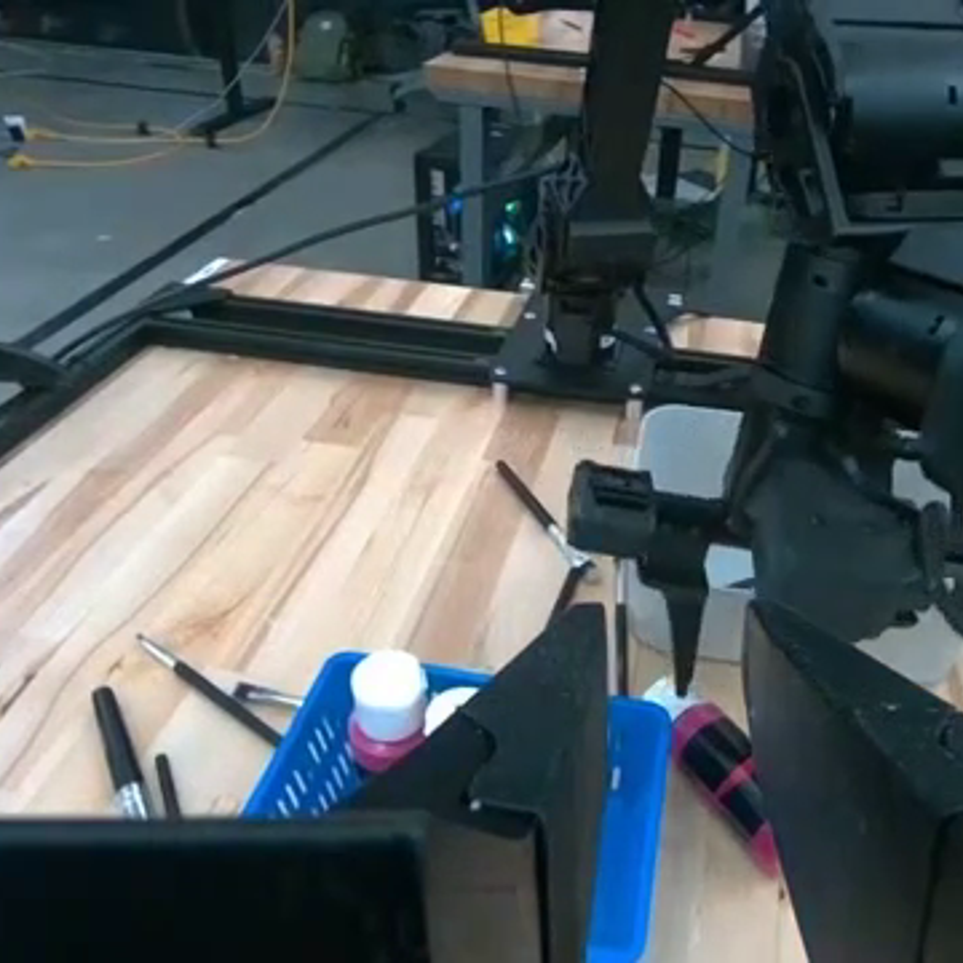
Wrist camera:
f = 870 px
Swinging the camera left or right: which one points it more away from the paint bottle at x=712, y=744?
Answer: left
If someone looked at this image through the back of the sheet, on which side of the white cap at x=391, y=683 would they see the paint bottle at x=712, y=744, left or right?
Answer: left
